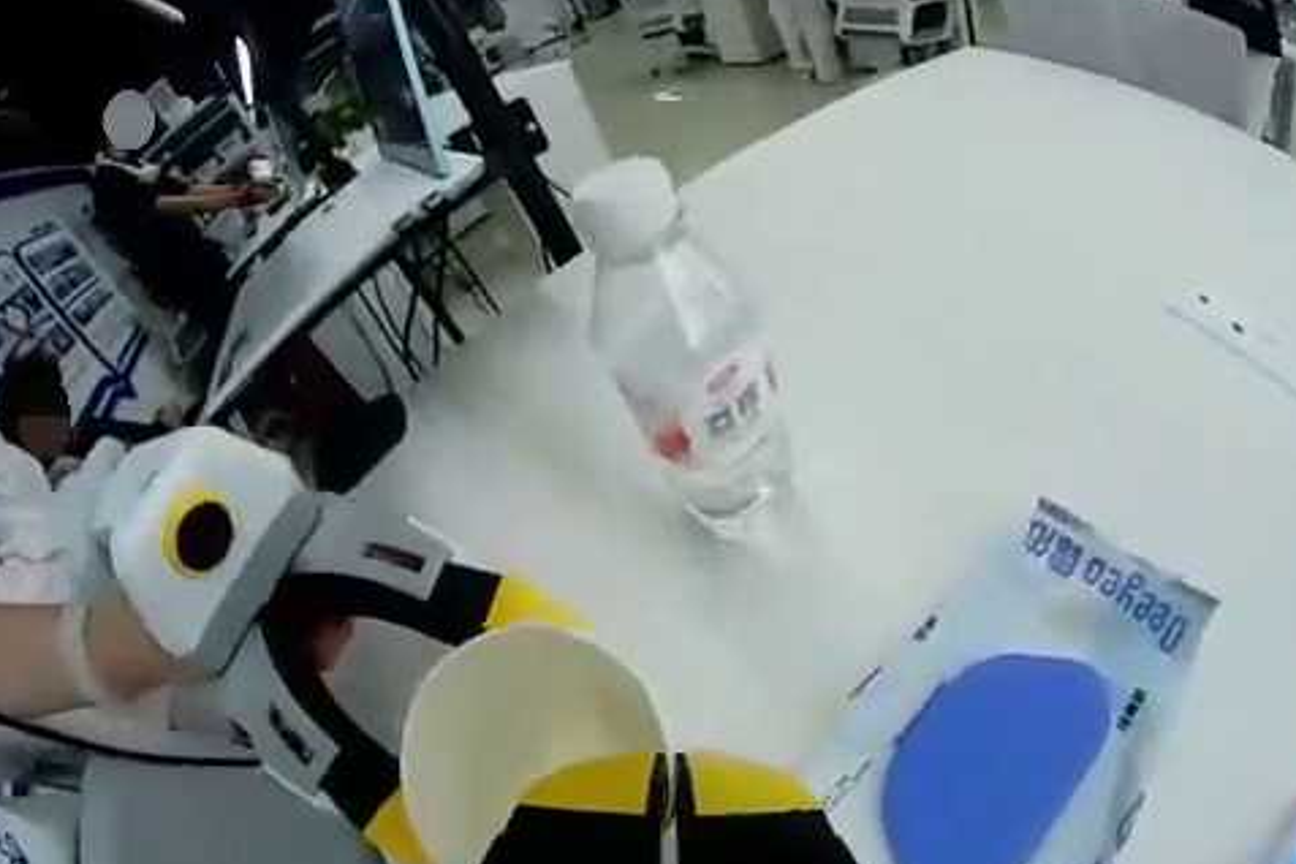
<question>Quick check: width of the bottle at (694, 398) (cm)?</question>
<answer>5.5</answer>
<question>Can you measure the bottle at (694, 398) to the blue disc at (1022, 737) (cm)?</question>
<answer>17.7</answer>
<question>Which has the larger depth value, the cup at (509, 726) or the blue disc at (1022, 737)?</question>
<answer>blue disc</answer>
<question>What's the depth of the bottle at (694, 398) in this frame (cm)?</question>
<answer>19.3</answer>
